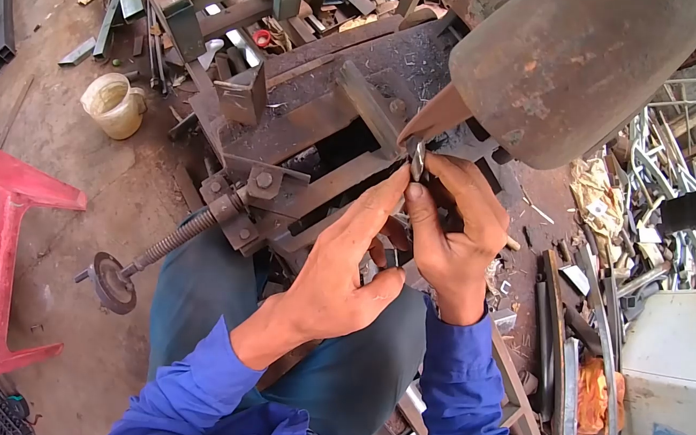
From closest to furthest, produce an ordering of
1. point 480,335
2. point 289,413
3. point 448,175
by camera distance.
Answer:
point 448,175, point 480,335, point 289,413

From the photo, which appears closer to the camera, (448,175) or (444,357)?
(448,175)

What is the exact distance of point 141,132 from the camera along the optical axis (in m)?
0.77

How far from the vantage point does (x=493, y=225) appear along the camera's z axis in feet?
0.72

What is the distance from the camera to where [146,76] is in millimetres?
782

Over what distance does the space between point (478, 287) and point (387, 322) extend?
214 mm

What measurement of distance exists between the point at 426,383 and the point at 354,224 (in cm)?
23.2

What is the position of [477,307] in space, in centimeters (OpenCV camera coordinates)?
(12.7, 8.5, 29.3)

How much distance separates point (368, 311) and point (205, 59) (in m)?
0.90

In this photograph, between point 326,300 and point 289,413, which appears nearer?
point 326,300

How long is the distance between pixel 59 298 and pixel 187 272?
0.64m

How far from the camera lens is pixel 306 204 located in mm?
472

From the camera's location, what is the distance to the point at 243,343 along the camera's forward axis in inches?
10.87

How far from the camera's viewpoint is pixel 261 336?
0.885 ft

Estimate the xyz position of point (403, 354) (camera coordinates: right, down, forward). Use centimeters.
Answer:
(8.8, 20.7, 46.6)

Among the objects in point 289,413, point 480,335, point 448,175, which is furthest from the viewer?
point 289,413

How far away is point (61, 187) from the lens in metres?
0.60

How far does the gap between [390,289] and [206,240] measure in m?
0.33

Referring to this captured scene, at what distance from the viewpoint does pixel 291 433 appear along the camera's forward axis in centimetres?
28.0

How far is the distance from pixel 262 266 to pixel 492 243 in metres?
0.42

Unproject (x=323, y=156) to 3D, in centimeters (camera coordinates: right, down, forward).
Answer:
(-4.8, -12.4, 65.8)

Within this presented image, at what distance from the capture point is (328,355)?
48.5 cm
